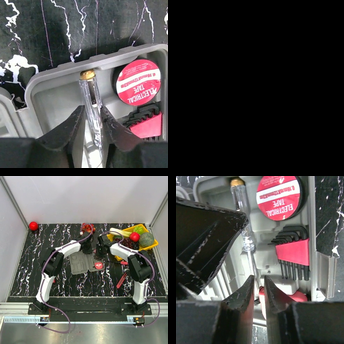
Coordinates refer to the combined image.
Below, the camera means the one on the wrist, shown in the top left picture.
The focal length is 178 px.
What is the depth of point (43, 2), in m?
0.124
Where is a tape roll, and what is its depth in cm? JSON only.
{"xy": [138, 84], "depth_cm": 15.1}
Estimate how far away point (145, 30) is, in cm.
15.8
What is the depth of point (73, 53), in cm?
14.4
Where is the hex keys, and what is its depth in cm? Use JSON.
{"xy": [143, 121], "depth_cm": 17.4}
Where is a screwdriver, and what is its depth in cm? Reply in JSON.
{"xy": [90, 92], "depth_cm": 14.5}
